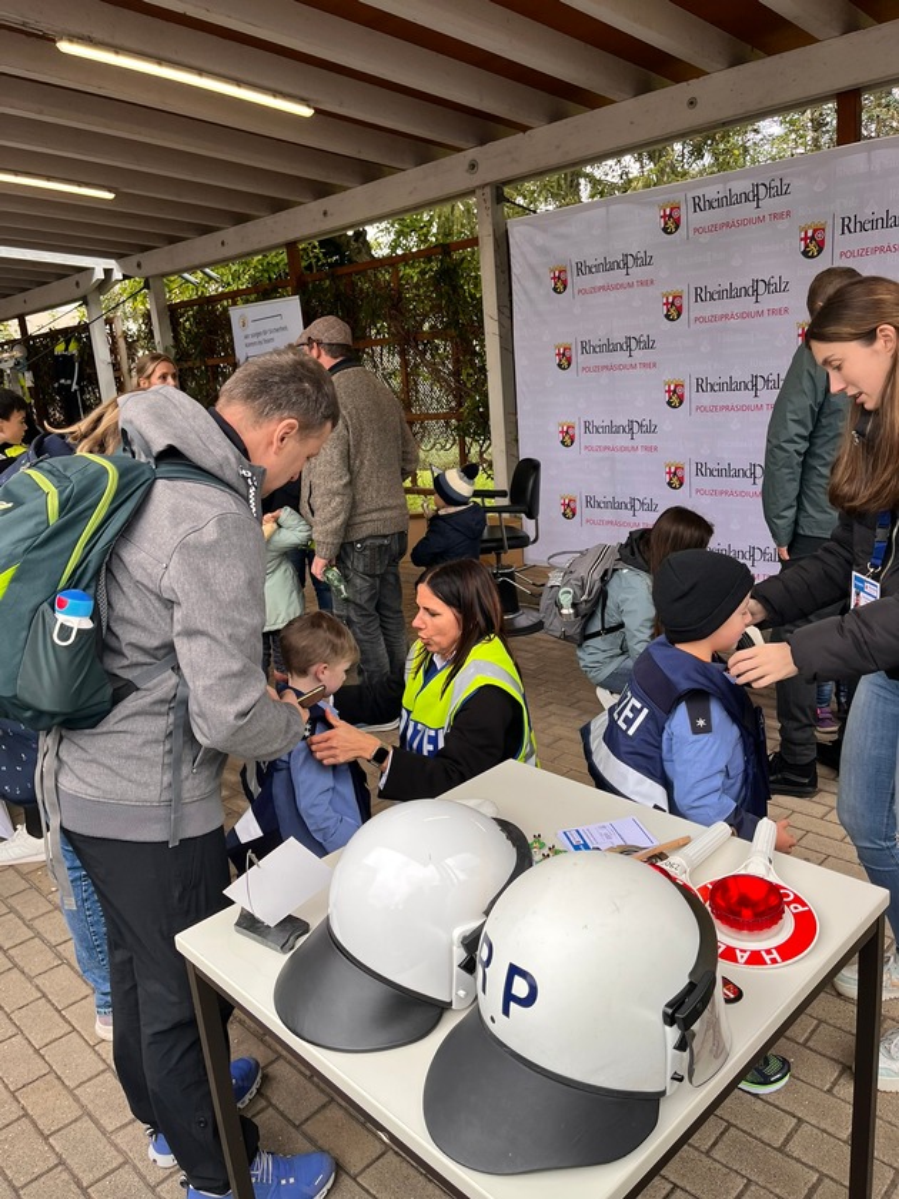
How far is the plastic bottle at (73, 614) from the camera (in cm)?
134.5
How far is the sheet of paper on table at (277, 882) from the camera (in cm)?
142.7
